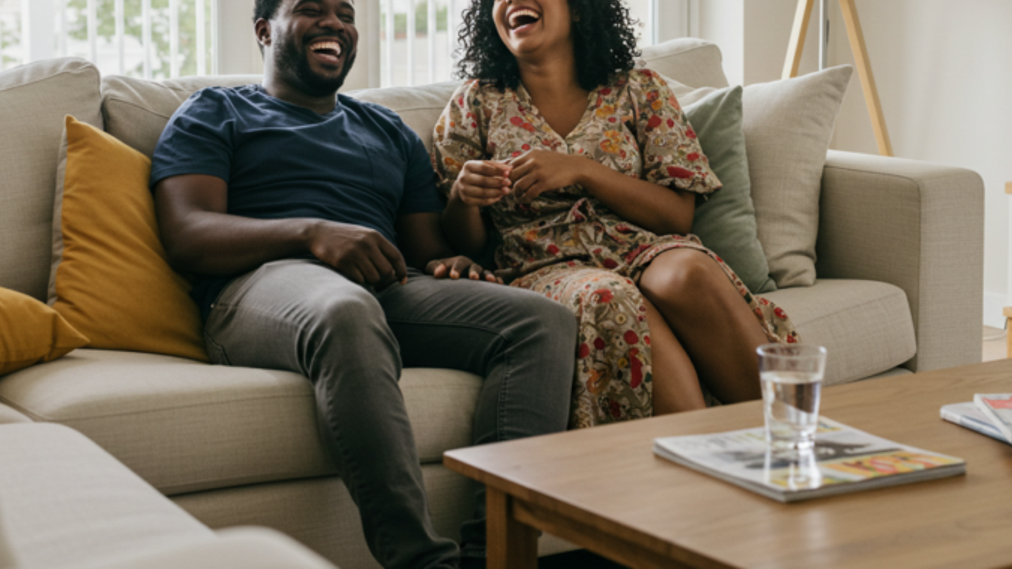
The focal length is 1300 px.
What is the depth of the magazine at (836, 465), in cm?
141.1
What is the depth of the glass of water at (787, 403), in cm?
139.1
